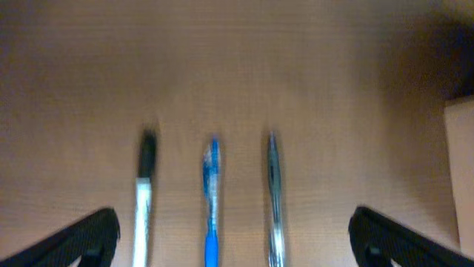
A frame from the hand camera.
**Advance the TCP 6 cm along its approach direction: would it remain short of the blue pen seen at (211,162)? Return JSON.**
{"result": true}

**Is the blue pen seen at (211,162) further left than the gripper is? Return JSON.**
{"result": true}

